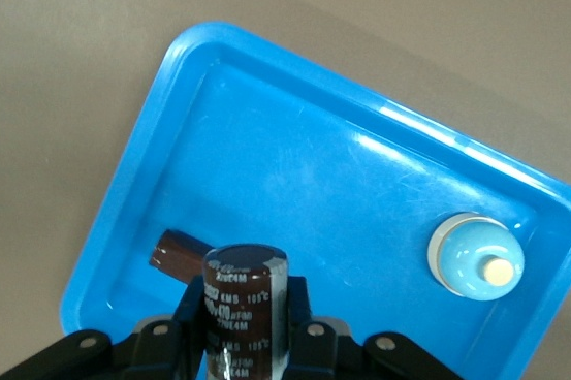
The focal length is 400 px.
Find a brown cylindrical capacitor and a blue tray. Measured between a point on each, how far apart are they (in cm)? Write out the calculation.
Brown cylindrical capacitor: at (245, 276), depth ≈ 12.8 cm
Blue tray: at (256, 146), depth ≈ 30.6 cm
Difference across the image ≈ 4.9 cm
Depth difference = 30.6 - 12.8 = 17.8 cm
Distance = sqrt(difference across the image^2 + depth difference^2) = sqrt(4.9^2 + 17.8^2) = 18.5 cm
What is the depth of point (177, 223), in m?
0.312
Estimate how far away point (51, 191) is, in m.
0.312
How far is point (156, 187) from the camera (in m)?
0.309
